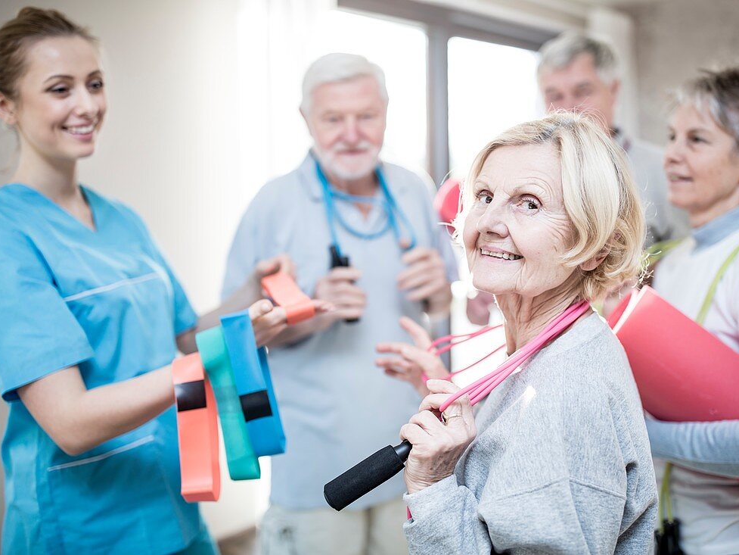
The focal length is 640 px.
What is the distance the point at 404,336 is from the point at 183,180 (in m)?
1.32

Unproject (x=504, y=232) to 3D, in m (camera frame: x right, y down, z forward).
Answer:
(0.21, -0.07, 0.97)

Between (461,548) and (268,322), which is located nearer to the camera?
(461,548)

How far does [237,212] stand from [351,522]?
1.57 meters

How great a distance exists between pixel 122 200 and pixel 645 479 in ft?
6.90

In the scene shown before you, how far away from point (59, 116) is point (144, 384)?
0.57 m

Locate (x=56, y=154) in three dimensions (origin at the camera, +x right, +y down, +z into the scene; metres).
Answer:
(-0.63, -0.25, 1.31)

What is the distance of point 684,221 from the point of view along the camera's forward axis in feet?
6.91

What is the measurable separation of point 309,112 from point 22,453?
1.07 meters

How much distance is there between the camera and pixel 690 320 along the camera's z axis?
1.21 meters

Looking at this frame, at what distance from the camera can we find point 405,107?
3.57m

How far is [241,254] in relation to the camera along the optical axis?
1.79m

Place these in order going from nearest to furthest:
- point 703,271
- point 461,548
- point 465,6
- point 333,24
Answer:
point 461,548 < point 703,271 < point 333,24 < point 465,6

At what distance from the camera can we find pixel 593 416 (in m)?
0.85

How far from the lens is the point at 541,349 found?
98 centimetres

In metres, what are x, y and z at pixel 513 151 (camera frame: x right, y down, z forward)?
(0.22, -0.20, 0.99)

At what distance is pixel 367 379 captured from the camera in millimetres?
1745

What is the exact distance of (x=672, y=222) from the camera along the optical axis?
6.84 ft

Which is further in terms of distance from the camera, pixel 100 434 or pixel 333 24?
pixel 333 24

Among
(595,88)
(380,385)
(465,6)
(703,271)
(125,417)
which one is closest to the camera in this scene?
(125,417)

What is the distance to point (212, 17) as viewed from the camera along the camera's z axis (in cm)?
262

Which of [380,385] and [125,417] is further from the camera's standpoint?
[380,385]

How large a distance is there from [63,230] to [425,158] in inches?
106
